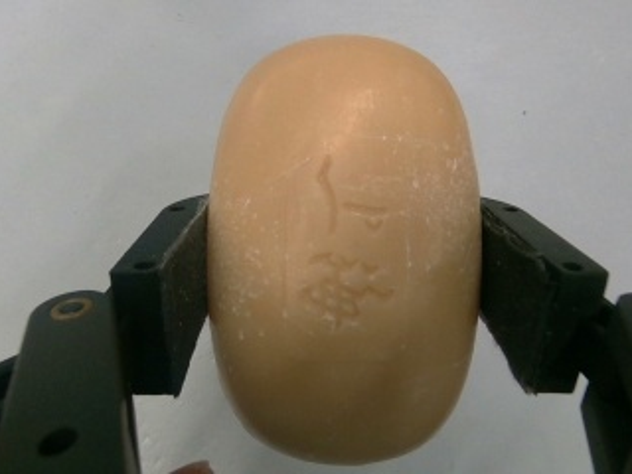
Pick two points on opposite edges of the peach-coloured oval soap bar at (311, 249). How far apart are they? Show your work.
Physical span ~ 5.2 cm
Edges: (208, 249), (478, 249)
Span in pixels = 478 - 208 = 270 px
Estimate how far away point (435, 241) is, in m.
0.07
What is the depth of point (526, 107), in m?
0.17
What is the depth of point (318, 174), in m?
0.07
